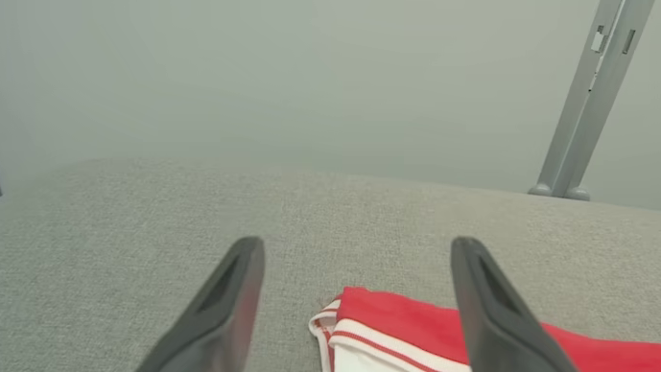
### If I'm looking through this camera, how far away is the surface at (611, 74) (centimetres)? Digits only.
71.7

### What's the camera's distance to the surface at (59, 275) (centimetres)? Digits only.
30.7

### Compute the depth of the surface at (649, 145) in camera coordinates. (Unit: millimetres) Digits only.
764

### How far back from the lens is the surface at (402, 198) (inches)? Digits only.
16.9

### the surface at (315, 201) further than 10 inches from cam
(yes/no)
yes

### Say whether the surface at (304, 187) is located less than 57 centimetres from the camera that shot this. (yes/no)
yes

